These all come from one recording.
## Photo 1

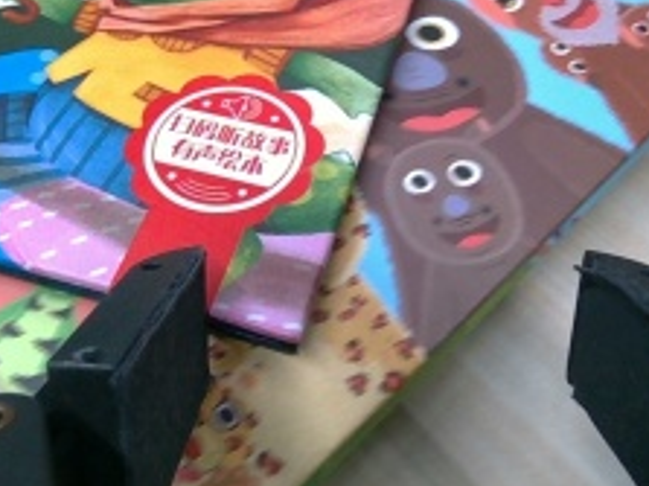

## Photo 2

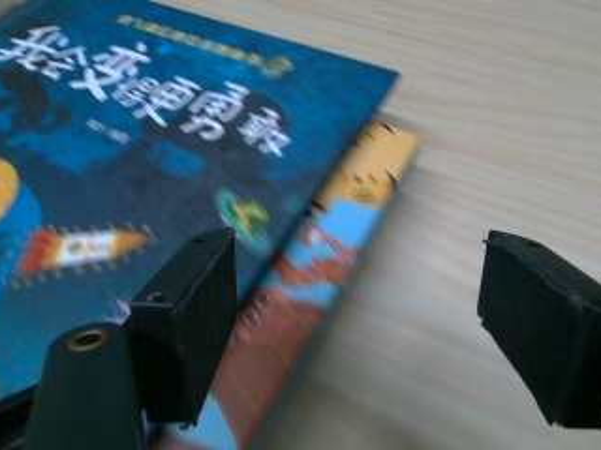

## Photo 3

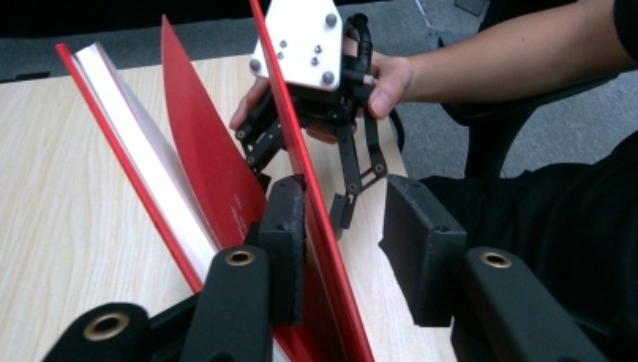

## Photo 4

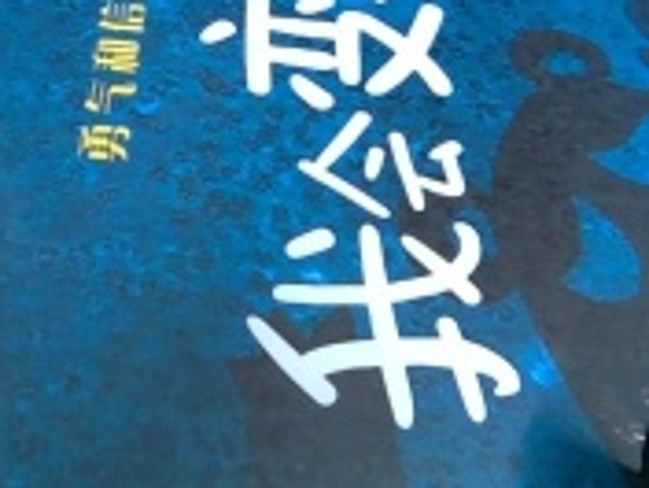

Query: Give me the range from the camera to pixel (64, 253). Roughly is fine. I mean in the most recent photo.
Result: 4 in
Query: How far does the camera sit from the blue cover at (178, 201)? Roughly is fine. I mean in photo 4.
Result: 4 in
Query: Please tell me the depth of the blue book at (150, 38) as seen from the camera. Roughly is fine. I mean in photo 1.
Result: 6 in
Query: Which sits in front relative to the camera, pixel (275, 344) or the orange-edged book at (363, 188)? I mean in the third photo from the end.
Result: pixel (275, 344)
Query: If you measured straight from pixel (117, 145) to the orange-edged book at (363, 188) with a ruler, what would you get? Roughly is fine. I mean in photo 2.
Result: 4 in
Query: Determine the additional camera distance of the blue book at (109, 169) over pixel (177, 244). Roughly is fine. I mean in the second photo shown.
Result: 1 in
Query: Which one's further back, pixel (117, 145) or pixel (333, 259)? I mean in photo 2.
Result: pixel (117, 145)
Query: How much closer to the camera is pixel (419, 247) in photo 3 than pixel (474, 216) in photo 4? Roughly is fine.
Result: 1 in
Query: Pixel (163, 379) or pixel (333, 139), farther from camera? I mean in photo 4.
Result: pixel (333, 139)
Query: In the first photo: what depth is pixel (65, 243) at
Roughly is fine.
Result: 4 in
